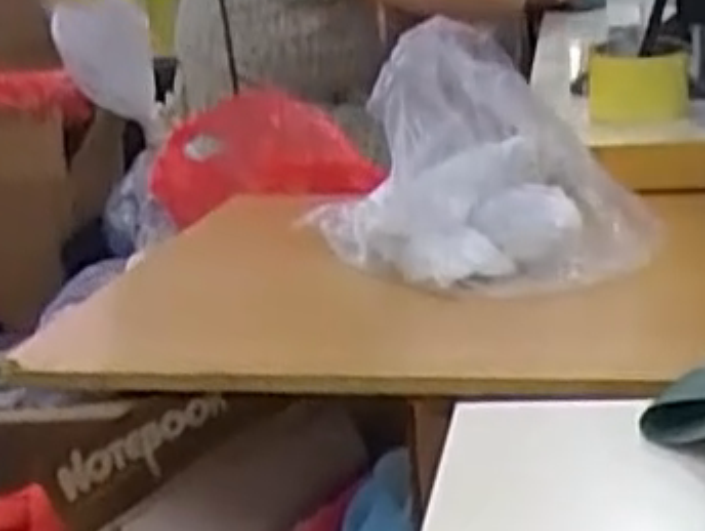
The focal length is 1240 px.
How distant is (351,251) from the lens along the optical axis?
79.9 cm

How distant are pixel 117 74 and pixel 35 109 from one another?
0.256ft

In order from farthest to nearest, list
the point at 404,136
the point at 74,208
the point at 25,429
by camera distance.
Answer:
the point at 74,208, the point at 25,429, the point at 404,136

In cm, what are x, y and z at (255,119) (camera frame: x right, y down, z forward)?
(-8.0, -12.1, 103.7)

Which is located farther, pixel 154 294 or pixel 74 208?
pixel 74 208

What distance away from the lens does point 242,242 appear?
980 mm

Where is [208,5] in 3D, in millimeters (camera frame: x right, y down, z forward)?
(-158, -286, 1368)

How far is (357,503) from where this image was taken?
2.509 feet

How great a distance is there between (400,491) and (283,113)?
1.277 ft

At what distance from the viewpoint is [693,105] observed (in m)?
0.971

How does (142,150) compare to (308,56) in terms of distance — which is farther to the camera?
(308,56)

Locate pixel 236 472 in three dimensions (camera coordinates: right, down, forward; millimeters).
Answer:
(-74, 134, 831)

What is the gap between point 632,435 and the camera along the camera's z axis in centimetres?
53.3

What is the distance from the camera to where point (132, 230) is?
1.078 metres

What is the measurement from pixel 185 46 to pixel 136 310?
51.3 centimetres

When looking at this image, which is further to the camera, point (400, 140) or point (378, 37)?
point (378, 37)

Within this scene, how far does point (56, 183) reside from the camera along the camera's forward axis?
111.4 centimetres

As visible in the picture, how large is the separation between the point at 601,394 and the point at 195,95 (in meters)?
0.953

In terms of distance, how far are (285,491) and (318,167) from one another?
28.7cm

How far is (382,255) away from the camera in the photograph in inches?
29.86

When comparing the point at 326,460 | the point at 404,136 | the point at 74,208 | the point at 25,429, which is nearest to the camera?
the point at 404,136

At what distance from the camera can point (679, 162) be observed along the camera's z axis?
36.59 inches

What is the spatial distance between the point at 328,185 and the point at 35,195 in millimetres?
285
